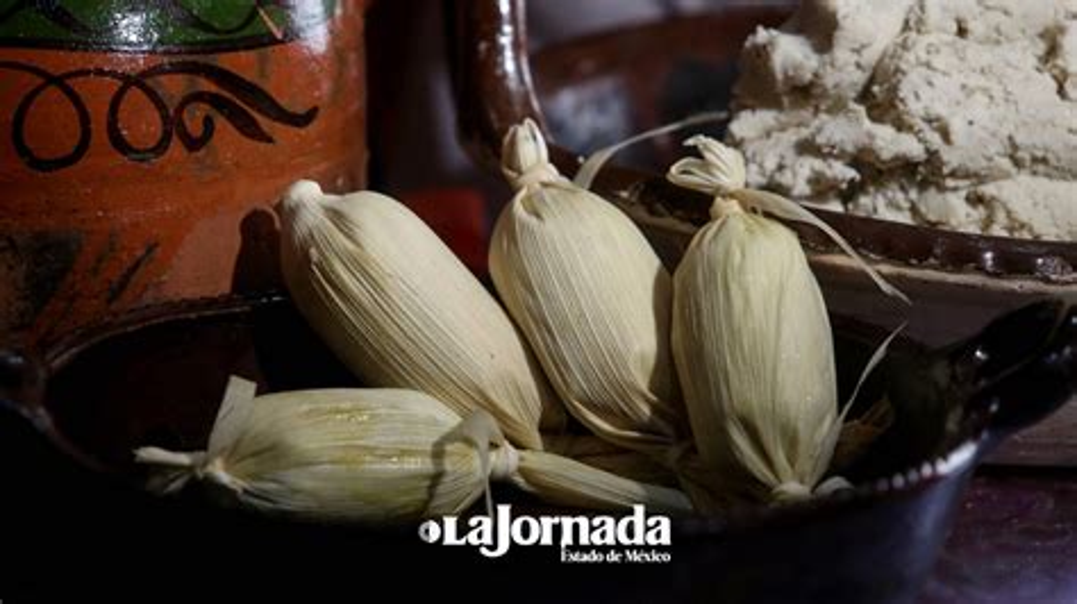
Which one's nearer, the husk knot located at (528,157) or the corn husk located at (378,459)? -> the corn husk
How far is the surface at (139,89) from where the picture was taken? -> 90.0 cm
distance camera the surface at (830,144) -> 97.5 cm
